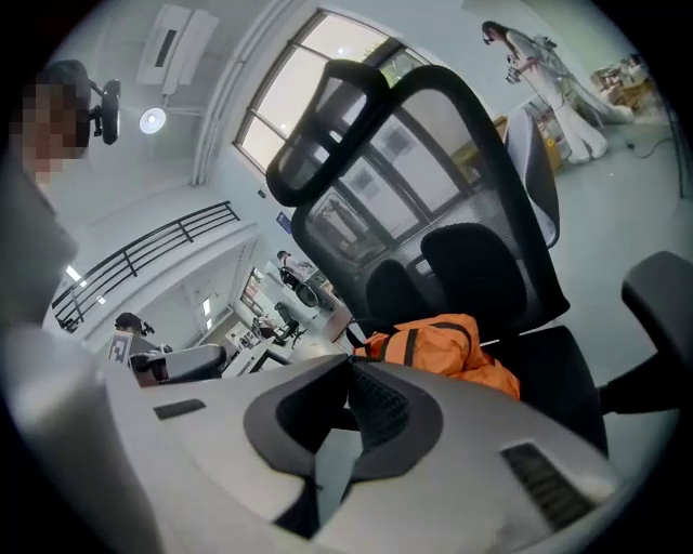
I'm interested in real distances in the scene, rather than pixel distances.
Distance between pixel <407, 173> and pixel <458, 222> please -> 0.12 meters
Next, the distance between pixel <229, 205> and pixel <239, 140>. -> 1.65 meters
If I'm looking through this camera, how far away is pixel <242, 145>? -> 2.88 meters
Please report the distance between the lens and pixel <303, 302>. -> 3.02 meters
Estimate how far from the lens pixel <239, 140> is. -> 2.81 meters
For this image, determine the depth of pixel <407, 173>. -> 0.26 meters
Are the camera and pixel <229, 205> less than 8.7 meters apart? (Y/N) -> Y
